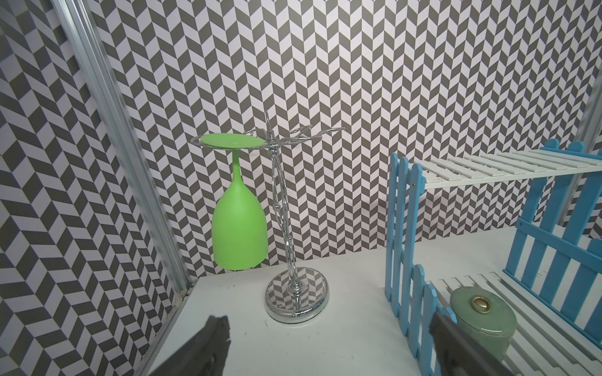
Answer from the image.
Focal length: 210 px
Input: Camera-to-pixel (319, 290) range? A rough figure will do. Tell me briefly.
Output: 464 millimetres, roughly.
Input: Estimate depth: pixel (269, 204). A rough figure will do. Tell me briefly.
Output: Roughly 542 millimetres.
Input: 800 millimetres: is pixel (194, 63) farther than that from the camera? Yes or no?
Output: no
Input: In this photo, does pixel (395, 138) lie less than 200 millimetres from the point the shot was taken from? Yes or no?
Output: no
